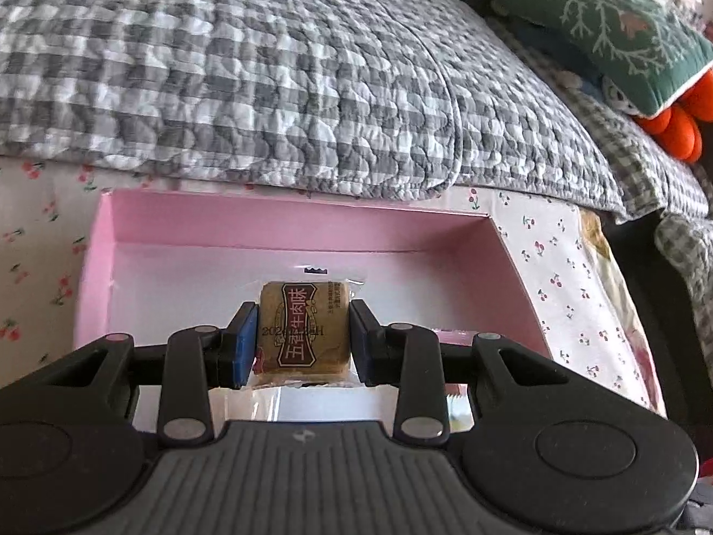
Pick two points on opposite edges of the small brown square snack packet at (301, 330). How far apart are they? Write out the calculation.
Actual size ≈ 3.5 cm
Endpoints: (301, 282), (301, 383)
Size in the image = 383 - 282 = 101 px
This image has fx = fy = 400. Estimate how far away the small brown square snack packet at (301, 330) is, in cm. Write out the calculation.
Depth = focal length * actual size / size in the image = 400 * 3.5 / 101 = 13.9 cm
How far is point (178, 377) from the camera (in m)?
0.07
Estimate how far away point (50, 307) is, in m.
0.19
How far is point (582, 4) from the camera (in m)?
0.51
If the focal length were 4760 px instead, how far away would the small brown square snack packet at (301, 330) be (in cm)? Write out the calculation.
Depth = focal length * actual size / size in the image = 4760 * 3.5 / 101 = 165.0 cm
